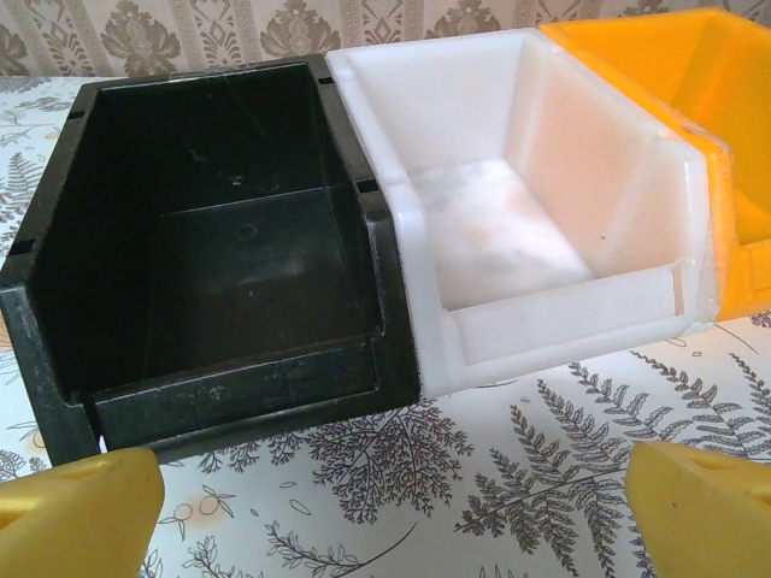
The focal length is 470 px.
Along the approach axis, how far is the white bin at [518, 230] ahead of the jaws? (in millimeters)
=> 185 mm
For alignment with the white bin at [518, 230], what lateral step should the arm take? (in millimeters)
=> 74 mm right
Compute the x-y correction (gripper frame, no approach) needed to point the gripper at the orange-yellow bin at [687, 72]. (in millimeters)
=> 188 mm right; 71 mm up
Give me the range from the camera to the orange-yellow bin at [687, 72]. (in millimeters)
=> 292 mm
How far does the hand need to go straight ahead to be even with the black bin at [218, 266]? (in millimeters)
=> 163 mm
Which way is the black bin at [218, 266], left or right of the gripper jaws?
=> Left
